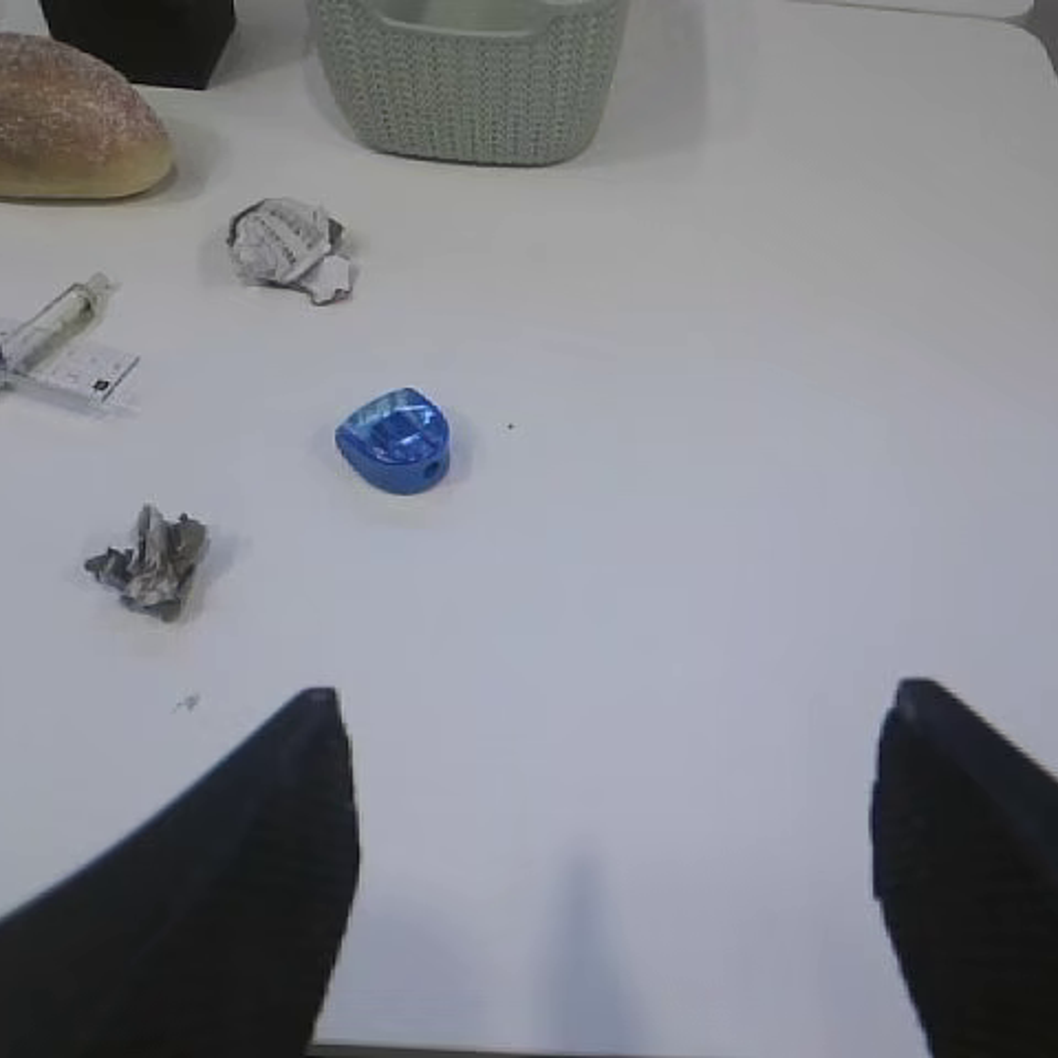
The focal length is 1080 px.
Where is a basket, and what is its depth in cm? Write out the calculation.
Location: (492, 82)
Opposite edges: (329, 82), (609, 82)
Span in the image = 609 - 329 = 280 px
True span ~ 13.2 cm
Depth = focal length * true span / span in the image = 1080 * 13.2 / 280 = 50.9 cm
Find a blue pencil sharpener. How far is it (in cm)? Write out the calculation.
Location: (393, 439)
Opposite edges: (364, 406), (437, 479)
Span in the image = sqrt((437 - 364)**2 + (479 - 406)**2) = 103 px
True span ~ 4.1 cm
Depth = focal length * true span / span in the image = 1080 * 4.1 / 103 = 43.0 cm
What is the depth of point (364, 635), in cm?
37.0
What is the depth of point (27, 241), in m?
0.479
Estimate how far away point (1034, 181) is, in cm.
57.1
